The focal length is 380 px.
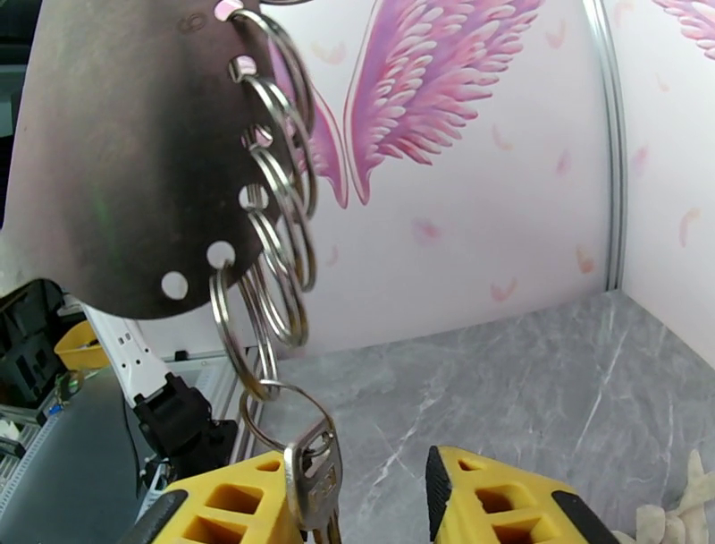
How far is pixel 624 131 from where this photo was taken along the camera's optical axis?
0.569 m

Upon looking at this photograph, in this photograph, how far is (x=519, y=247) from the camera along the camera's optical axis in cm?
66.8

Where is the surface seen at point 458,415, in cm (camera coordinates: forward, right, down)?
(46.1, 11.9, 18.5)

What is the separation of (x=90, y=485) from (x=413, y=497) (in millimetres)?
470

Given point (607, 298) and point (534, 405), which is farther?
point (607, 298)

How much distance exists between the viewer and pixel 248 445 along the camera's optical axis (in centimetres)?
46.4

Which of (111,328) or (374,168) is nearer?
(111,328)

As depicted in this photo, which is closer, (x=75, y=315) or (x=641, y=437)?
(x=641, y=437)

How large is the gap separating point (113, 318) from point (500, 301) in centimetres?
64.7

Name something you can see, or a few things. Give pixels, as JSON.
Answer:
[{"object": "keyring", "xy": [314, 476]}]

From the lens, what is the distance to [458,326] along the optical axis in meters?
0.705

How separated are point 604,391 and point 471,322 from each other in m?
0.318

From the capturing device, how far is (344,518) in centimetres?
34.0

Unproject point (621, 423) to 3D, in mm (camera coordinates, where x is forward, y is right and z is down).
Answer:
(364, 325, 190)

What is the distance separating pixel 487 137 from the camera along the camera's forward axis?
60.0 centimetres

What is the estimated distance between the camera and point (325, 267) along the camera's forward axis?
0.651 m

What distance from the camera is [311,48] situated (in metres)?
0.523

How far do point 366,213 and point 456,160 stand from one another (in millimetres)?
178
